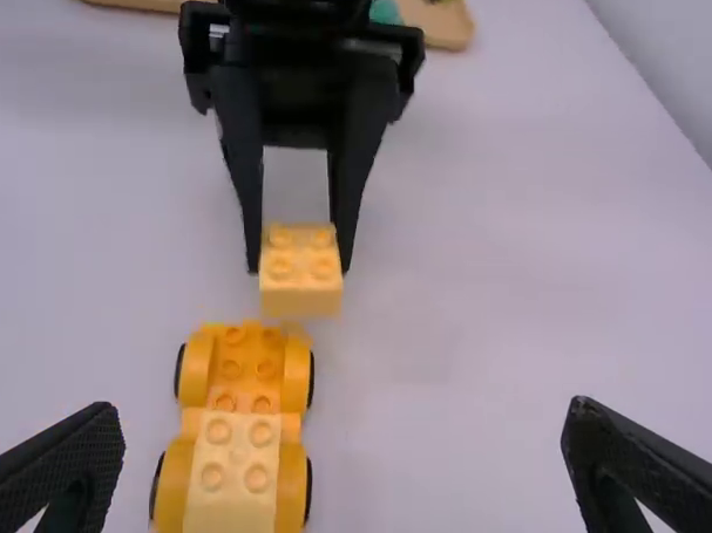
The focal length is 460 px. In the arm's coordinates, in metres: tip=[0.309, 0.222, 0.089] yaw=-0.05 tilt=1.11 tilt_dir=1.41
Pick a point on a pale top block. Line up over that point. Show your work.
Pale top block: pixel (235, 467)
Where the gripper would land: (291, 502)
Offset right in the image: about -0.022 m
Offset up in the image: about 0.010 m
Image right, in the arm's axes = (cos(yaw), sin(yaw)) = (cos(-0.05), sin(-0.05)) = (0.999, -0.050)
Image up, in the arm's axes = (-sin(yaw), cos(yaw)) = (0.050, 0.999)
Move = offset right * image right + offset up * image up = -0.022 * (0.999, -0.050) + 0.010 * (0.050, 0.999) = (-0.021, 0.011) m
New position = tip + move = (0.309, 0.222) + (-0.021, 0.011) = (0.288, 0.233) m
Distance to move = sqrt((-0.021)^2 + 0.011^2) = 0.024 m
Lined up already (within 0.02 m)? 0.024 >= 0.02, so no
